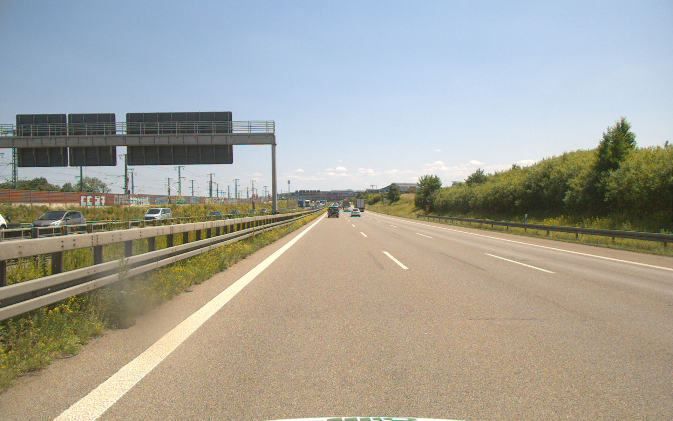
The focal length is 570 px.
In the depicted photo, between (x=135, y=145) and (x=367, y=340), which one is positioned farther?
(x=135, y=145)

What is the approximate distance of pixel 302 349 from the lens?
250 inches

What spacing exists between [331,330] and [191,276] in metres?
4.94

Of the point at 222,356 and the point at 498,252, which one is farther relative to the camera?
the point at 498,252

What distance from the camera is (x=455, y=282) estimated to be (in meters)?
12.3

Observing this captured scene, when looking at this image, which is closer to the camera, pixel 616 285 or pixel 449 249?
pixel 616 285

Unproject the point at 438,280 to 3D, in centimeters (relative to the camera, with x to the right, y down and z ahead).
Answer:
(218, 157, 1272)

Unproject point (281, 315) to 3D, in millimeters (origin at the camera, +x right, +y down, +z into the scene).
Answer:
(-894, 1517, 8305)

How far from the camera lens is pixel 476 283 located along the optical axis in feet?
40.2

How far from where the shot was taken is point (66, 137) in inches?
1893

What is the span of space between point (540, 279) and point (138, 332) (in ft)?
31.0

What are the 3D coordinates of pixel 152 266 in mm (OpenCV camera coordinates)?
(-3358, 995, 10030)

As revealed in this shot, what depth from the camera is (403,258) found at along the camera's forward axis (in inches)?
726

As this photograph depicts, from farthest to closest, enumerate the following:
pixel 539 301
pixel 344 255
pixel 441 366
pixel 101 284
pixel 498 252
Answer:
pixel 498 252
pixel 344 255
pixel 539 301
pixel 101 284
pixel 441 366

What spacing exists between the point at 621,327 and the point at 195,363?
18.5 ft

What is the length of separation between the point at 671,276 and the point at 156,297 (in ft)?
40.5

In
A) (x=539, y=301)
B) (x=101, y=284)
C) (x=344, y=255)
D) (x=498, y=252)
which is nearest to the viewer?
(x=101, y=284)

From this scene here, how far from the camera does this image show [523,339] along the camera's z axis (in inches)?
273

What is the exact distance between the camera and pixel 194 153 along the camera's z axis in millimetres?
48746

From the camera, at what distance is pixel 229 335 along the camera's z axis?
7029 mm

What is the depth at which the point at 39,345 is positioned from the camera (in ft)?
19.2

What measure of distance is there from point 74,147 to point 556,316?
4708 cm

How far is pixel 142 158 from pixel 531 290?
43217mm
